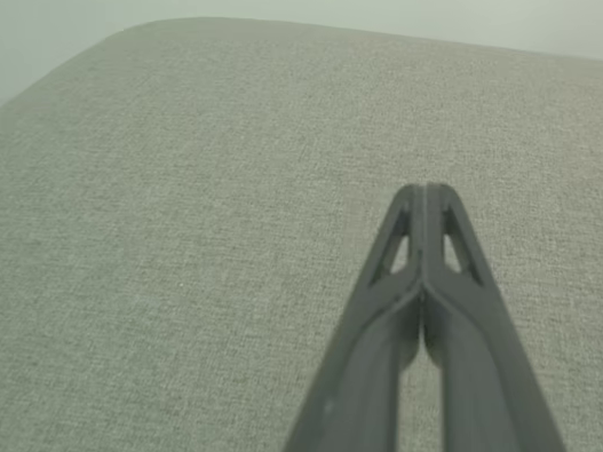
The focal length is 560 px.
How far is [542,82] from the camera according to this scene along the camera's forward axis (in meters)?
0.358

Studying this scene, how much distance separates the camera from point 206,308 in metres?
0.237

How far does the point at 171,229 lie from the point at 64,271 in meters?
0.044

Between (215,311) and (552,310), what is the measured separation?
0.434 ft

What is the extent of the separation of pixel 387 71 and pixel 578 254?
197 mm

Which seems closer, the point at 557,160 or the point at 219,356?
the point at 219,356

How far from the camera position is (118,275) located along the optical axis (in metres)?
0.254

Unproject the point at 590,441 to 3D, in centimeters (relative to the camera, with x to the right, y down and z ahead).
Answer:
(9.6, 7.3, 18.4)

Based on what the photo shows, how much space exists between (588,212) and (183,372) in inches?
7.39

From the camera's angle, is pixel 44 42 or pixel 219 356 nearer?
pixel 219 356

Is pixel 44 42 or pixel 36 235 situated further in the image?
pixel 44 42

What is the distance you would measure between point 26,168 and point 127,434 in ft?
0.558

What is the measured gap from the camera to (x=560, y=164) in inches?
10.99

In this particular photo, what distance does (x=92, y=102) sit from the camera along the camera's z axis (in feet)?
1.210

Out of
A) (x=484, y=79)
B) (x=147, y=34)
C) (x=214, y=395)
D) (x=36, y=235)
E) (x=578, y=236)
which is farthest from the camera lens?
(x=147, y=34)

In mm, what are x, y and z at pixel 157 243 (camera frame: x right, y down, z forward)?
(-61, 6, 264)

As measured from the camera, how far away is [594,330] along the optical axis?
208 millimetres

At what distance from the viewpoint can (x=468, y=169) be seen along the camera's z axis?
28.1 cm

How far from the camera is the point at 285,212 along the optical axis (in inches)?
10.59

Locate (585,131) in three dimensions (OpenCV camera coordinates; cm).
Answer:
(16.5, -5.4, 30.3)

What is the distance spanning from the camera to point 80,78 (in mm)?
407

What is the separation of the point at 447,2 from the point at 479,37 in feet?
0.180

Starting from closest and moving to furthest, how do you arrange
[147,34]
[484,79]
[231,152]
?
[231,152], [484,79], [147,34]
